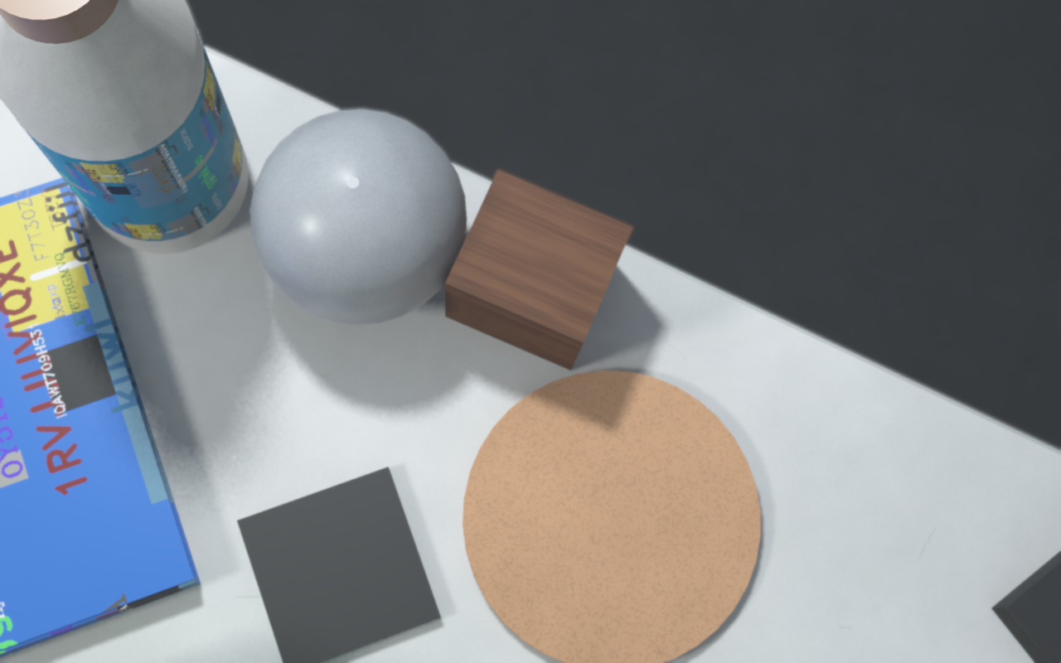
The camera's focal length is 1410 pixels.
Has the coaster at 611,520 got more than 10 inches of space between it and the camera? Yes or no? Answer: Yes
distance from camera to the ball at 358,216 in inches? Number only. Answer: 15.9
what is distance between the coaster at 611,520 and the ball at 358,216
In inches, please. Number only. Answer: 5.1
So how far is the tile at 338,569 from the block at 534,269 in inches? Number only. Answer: 4.4
